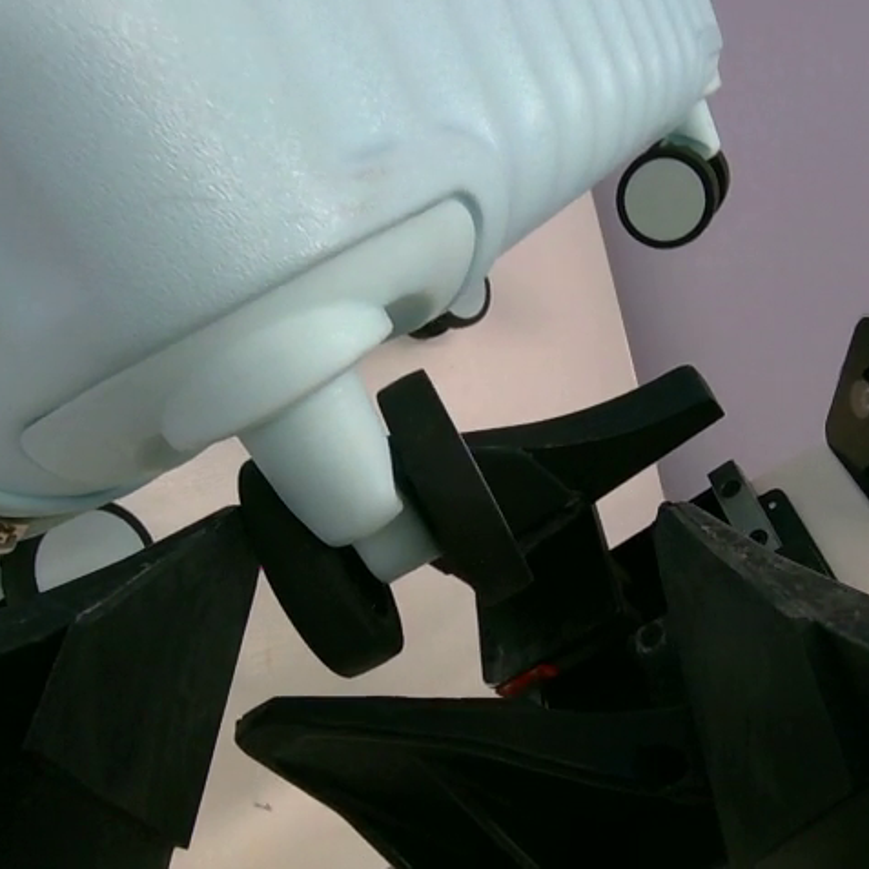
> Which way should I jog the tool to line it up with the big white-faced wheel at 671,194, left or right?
Looks like right.
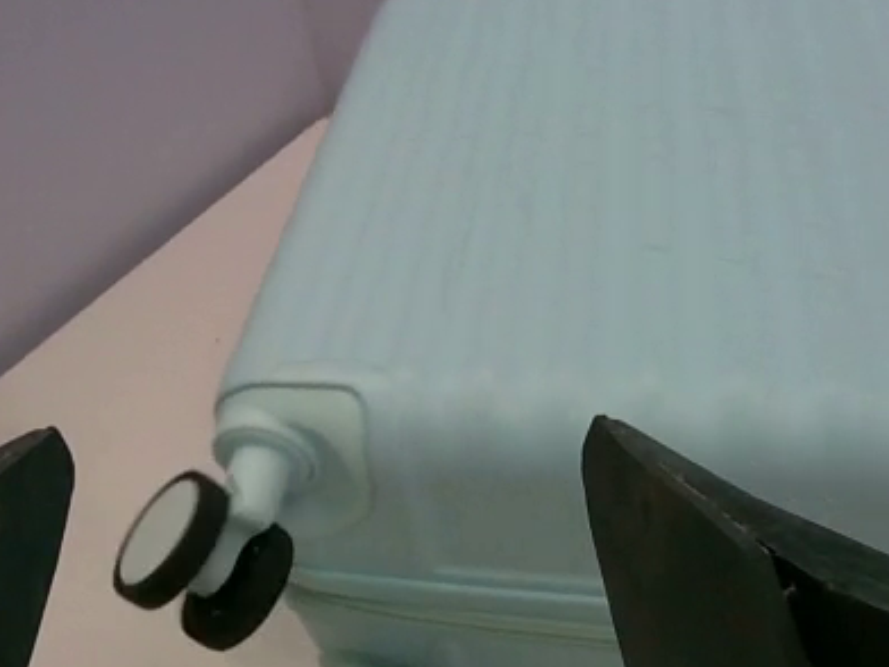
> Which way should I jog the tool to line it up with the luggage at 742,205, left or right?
Looks like right.
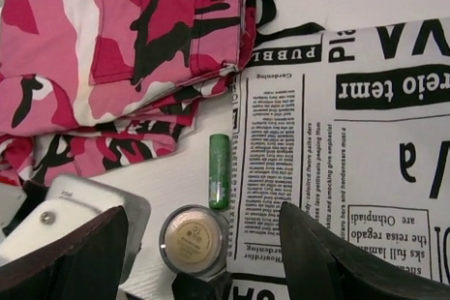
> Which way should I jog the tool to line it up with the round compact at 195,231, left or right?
Looks like left.
